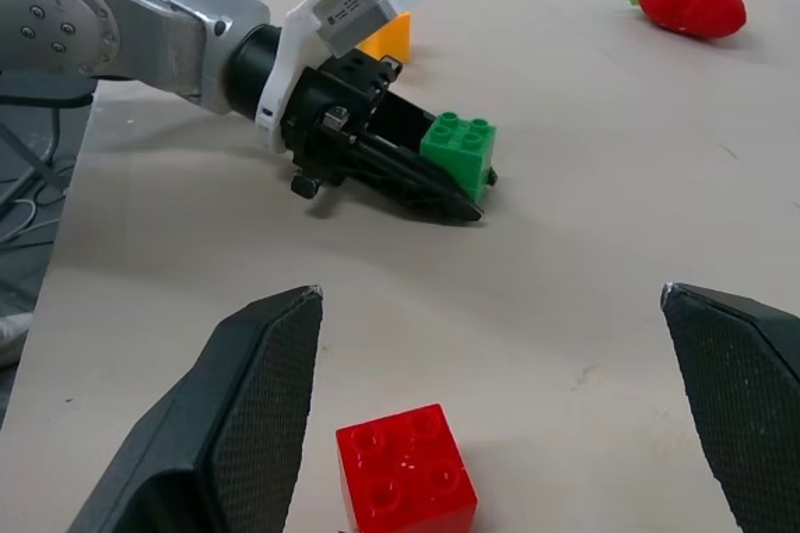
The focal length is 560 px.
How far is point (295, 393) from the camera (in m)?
0.085
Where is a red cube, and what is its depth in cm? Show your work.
Position in the image: (410, 483)
Edge pixels: (348, 509), (469, 476)
Size in pixels = √((469 − 348)² + (509 − 476)²) = 125 px
Physical size ≈ 3.1 cm
Depth = focal length × physical size / size in pixels = 560 × 3.1 / 125 = 13.9 cm
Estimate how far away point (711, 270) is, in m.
0.256
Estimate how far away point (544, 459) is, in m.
0.178
